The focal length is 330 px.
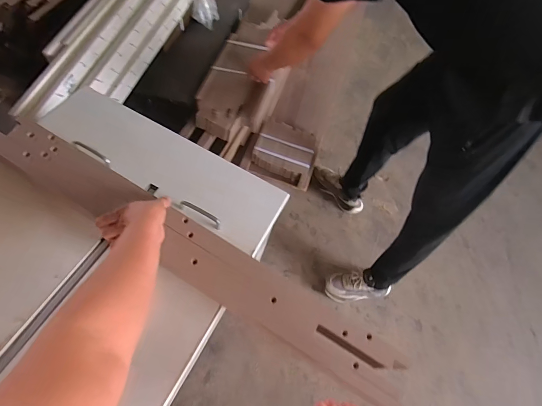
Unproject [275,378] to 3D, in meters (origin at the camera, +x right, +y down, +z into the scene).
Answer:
(0.017, 0.672, 1.277)

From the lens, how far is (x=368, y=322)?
1435mm

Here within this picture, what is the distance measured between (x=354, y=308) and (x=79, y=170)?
1.217 metres

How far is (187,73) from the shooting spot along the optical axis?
67.53 inches

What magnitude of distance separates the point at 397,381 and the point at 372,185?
95.2cm

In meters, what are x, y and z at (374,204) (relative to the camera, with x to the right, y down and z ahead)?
(0.565, 0.007, 1.820)

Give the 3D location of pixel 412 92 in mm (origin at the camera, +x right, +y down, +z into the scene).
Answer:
(509, -397, 1195)

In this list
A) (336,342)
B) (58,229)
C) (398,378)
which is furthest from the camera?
(398,378)

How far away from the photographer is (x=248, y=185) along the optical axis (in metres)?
0.802

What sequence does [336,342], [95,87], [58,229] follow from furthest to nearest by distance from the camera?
[95,87], [58,229], [336,342]

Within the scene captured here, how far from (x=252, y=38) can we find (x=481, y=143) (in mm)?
1155

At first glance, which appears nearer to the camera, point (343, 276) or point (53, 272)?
point (53, 272)

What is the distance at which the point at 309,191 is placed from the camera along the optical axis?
1751 millimetres

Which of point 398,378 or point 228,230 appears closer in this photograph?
point 228,230

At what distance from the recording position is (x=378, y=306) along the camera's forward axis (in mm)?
1502

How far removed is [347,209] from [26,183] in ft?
4.479

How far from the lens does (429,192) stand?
1.083 m

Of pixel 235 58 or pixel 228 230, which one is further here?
pixel 235 58

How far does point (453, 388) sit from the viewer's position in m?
1.383

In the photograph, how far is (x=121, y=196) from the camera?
0.679 m

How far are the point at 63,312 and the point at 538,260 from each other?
7.850ft

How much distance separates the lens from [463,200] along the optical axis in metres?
0.997

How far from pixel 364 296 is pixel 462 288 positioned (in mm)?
585
